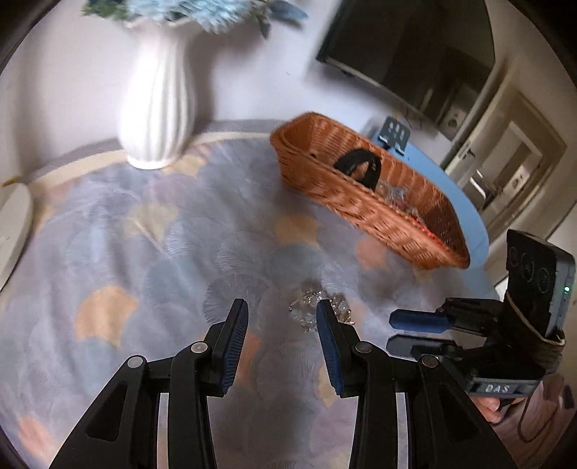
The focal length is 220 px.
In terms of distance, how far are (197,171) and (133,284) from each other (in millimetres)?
148

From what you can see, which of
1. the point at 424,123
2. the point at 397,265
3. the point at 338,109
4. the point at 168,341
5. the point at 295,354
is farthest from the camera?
the point at 424,123

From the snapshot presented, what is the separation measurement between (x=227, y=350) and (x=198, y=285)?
93mm

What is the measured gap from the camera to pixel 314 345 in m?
0.16

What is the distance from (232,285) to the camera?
0.551 feet

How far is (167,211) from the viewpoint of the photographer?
0.19 meters

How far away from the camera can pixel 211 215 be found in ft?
0.66

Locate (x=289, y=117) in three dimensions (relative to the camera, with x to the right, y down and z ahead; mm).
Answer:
(12, -250, 383)

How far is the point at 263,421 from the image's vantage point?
0.368ft

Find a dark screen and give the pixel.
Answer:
(408, 47)

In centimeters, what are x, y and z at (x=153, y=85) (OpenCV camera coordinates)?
(-11.6, -14.3, 13.4)

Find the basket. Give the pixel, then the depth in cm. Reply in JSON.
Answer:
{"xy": [361, 213], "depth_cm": 24.3}

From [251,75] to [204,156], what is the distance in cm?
16.0

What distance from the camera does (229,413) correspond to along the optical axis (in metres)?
0.11

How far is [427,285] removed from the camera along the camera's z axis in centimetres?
25.0

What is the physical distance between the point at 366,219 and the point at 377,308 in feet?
0.34

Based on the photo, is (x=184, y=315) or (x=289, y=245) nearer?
(x=184, y=315)

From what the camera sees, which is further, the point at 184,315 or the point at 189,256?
the point at 189,256

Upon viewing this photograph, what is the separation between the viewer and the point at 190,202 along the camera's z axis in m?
0.20
